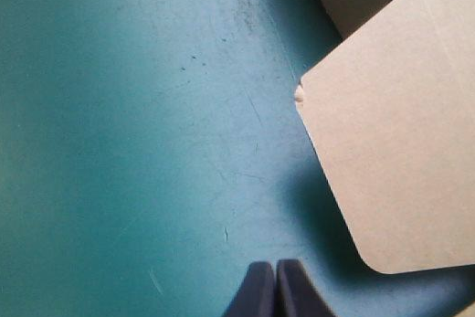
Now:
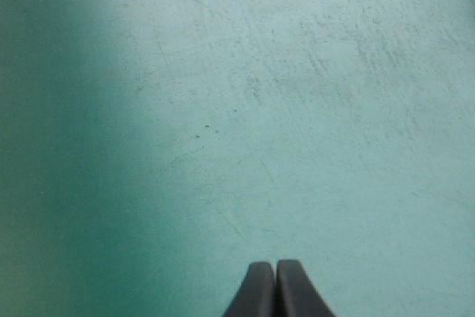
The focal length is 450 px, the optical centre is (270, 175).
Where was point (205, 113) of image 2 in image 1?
[191, 42]
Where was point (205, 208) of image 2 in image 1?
[190, 150]
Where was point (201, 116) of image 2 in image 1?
[187, 45]
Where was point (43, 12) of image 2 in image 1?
out of view
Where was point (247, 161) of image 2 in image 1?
[235, 99]
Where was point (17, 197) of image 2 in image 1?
out of view
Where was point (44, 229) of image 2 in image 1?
[24, 166]
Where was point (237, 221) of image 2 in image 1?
[222, 166]
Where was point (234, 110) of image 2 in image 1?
[223, 40]
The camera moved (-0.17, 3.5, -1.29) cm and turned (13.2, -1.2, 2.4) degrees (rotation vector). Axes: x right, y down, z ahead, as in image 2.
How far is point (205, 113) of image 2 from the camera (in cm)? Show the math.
Match in image 1: (191, 42)
Lens distortion: small
Without the rotation = (191, 42) rotated by (-13.2, 1.2, -2.4) degrees = (200, 153)
Parallax in y = 153 - 113 = 40 px
Pixels from centre = 153 - 175 = -22 px
Depth = (focal length · move down - pixels from centre · move ahead) / parallax = (450 · 3.5 - (-22) · (-1.29)) / 40 = (1575 - 28.38) / 40 = 1546.62 / 40 = 38.7 cm
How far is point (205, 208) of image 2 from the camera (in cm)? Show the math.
Match in image 1: (190, 150)
Lens distortion: small
Without the rotation = (190, 150) rotated by (-13.2, 1.2, -2.4) degrees = (200, 258)
Parallax in y = 258 - 208 = 50 px
Pixels from centre = 258 - 175 = 83 px
Depth = (focal length · move down - pixels from centre · move ahead) / parallax = (450 · 3.5 - 83 · (-1.29)) / 50 = (1575 - (-107.07)) / 50 = 1682.07 / 50 = 33.6 cm
